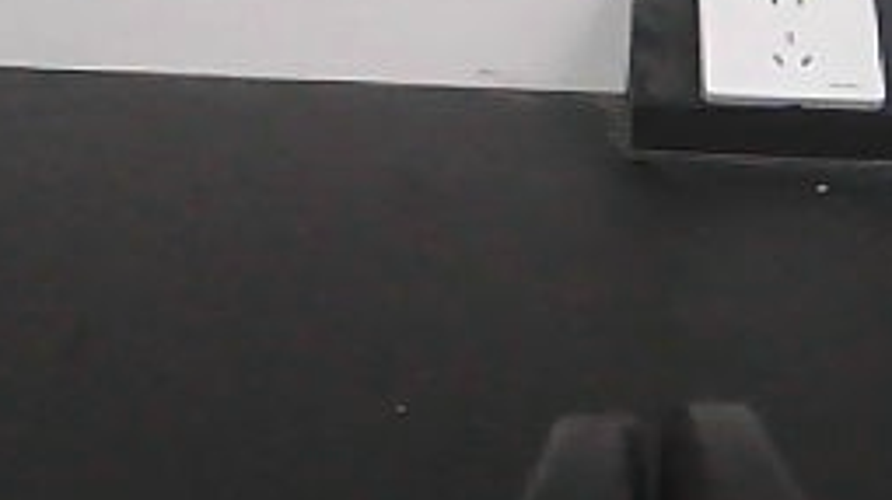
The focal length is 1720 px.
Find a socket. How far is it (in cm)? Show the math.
Position in the image: (792, 50)
Opposite edges: (701, 36), (876, 36)
Size in pixels = 876 − 701 = 175 px
Real size ≈ 8.4 cm
Depth = focal length × real size / size in pixels = 1720 × 8.4 / 175 = 82.6 cm
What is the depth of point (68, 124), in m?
0.78
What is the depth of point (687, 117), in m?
0.79
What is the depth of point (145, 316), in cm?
60.1
